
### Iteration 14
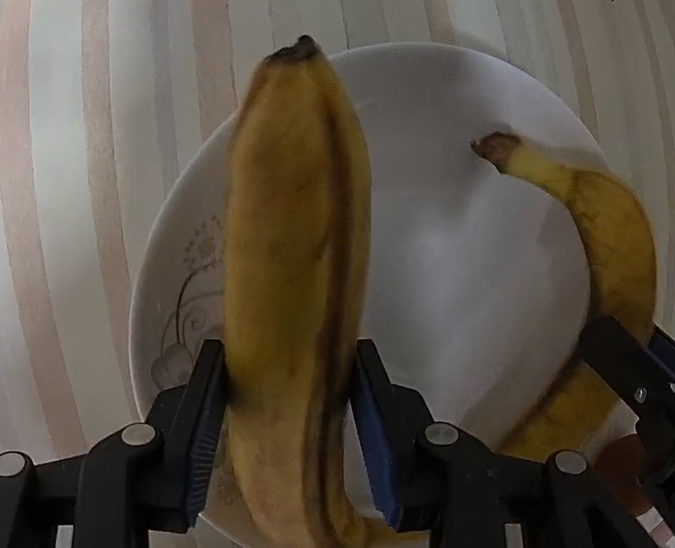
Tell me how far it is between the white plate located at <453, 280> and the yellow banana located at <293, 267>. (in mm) 104
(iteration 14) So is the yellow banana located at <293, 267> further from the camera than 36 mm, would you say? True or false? true
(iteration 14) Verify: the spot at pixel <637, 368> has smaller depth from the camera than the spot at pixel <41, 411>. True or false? true

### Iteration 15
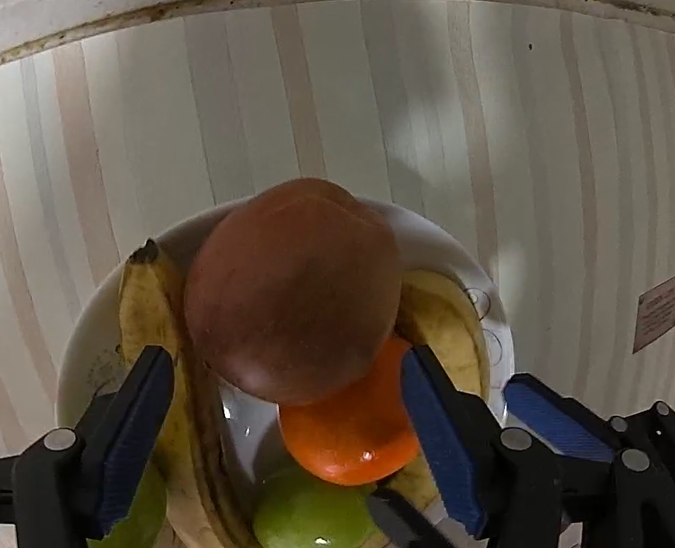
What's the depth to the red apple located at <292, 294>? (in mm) 108
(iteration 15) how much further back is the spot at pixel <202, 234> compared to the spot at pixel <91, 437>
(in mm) 74
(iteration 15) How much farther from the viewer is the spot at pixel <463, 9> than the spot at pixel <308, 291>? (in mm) 75
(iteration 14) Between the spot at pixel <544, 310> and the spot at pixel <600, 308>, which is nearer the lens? spot at pixel <600, 308>
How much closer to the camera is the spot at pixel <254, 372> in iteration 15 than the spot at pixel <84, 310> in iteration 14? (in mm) 31
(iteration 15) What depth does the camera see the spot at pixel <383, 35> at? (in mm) 177
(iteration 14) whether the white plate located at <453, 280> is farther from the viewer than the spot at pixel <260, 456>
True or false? true
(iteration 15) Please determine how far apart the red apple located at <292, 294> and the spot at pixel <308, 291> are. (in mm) 4
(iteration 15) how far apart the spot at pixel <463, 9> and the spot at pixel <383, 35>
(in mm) 50
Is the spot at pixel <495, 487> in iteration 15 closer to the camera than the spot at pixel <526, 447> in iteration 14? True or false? true
